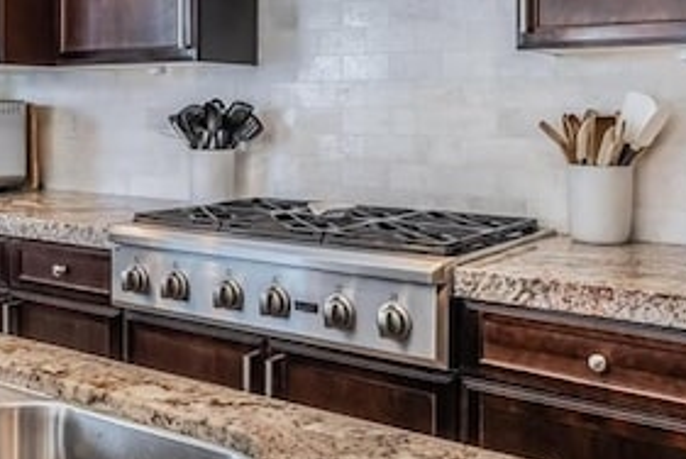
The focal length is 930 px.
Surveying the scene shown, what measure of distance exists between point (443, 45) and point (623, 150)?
1.83 feet

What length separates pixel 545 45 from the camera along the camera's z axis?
211cm

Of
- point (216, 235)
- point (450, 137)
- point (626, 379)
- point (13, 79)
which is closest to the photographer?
point (626, 379)

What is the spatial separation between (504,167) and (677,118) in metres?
0.41

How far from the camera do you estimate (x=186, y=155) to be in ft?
9.60

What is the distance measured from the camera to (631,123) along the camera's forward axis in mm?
2254

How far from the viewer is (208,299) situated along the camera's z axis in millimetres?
2102

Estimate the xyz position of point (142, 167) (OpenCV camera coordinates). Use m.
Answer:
(-0.67, -0.21, 3.04)

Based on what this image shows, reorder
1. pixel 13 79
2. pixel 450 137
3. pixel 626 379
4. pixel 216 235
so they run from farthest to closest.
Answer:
pixel 13 79 > pixel 450 137 > pixel 216 235 > pixel 626 379

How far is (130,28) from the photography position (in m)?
2.67

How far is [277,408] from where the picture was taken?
1.02m

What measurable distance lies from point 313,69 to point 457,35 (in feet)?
1.44

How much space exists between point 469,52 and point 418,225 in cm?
55

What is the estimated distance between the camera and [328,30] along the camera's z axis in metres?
2.68

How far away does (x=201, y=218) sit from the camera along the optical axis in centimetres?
227

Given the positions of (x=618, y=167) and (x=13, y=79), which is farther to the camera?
(x=13, y=79)

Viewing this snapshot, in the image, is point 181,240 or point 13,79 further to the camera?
point 13,79

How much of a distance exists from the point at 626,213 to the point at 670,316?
1.89 feet

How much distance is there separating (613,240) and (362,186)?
72 centimetres

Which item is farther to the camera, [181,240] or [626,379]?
[181,240]

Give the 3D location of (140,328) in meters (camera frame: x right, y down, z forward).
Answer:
(-0.50, 0.24, 2.25)

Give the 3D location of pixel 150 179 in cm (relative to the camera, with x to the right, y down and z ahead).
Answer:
(-64, -17, 303)

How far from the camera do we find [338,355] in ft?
6.53
